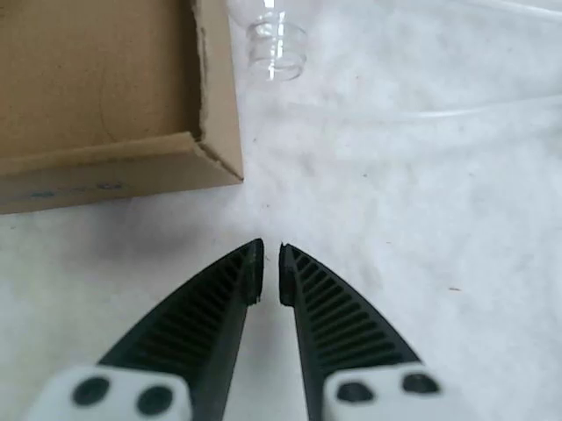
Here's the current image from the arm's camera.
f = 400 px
* **depth of pixel (180,208) (centimeters):** 18
* **measured distance pixel (180,208) to pixel (69,291) (centimeters):** 6
* **pixel (54,285) distance to camera (centimeters):** 18
* **pixel (330,186) observed depth (centimeters):** 17
* **Euclidean pixel (57,333)–pixel (423,333) (centimeters):** 16
* **pixel (69,291) distance from lens (centimeters):** 18
